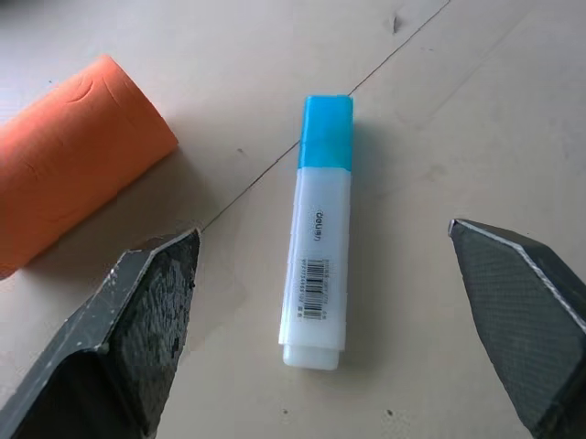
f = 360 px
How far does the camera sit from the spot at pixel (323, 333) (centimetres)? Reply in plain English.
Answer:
The depth is 13.0 centimetres.
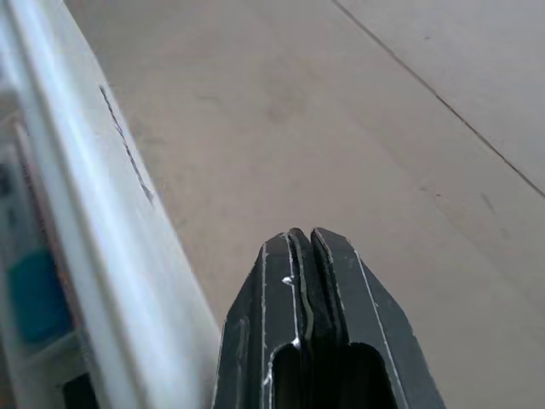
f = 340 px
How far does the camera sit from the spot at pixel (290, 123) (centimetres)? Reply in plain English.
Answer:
The depth is 16.5 centimetres.
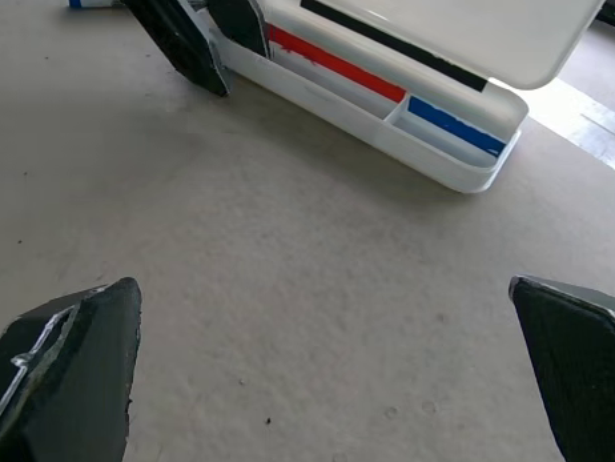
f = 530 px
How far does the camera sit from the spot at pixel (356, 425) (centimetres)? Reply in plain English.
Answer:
The depth is 19.0 centimetres.
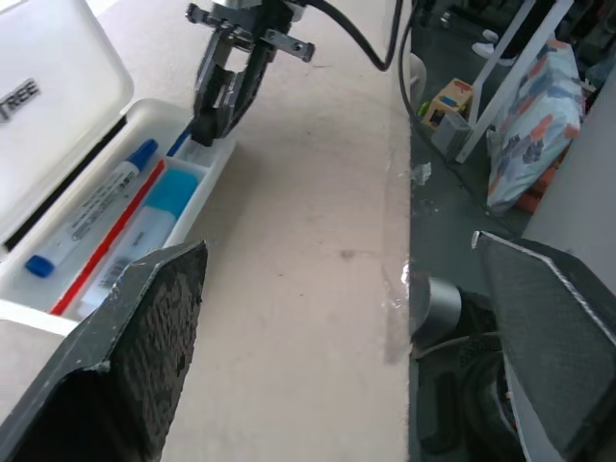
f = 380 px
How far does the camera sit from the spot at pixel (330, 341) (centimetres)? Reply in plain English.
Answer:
The depth is 22.6 centimetres.
